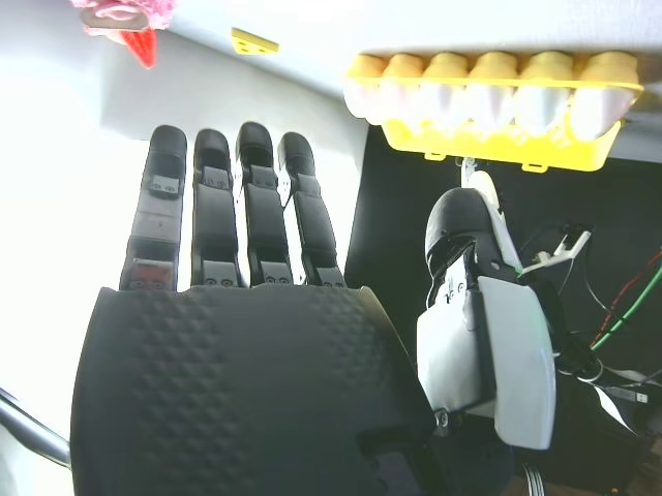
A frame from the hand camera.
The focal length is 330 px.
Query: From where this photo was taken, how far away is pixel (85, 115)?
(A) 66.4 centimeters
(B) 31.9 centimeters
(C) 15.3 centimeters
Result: B
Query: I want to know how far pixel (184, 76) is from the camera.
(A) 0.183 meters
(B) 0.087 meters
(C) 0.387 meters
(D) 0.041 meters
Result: C
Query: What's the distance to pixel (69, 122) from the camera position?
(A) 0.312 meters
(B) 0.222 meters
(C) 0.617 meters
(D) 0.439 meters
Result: A
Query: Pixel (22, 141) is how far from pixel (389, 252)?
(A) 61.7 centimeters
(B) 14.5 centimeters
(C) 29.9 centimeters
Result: A
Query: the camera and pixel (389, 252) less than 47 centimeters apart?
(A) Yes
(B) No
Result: B
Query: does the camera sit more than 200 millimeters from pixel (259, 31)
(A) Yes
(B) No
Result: A
